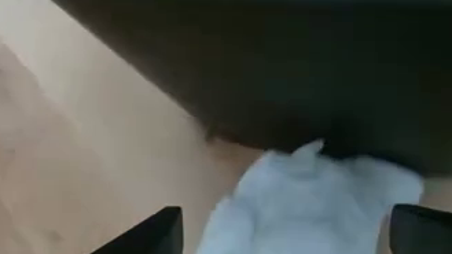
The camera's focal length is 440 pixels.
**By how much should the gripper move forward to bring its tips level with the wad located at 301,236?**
2 centimetres ahead.

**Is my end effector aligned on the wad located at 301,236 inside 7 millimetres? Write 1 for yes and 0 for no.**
0

